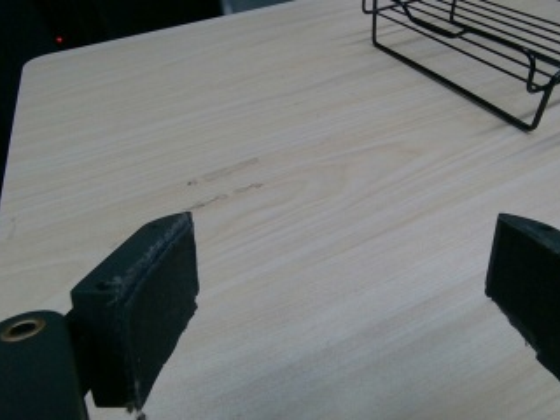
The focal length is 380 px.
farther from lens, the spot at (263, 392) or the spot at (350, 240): spot at (350, 240)
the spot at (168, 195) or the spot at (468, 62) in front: spot at (168, 195)
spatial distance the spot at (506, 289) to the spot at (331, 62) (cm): 33
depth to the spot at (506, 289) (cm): 9
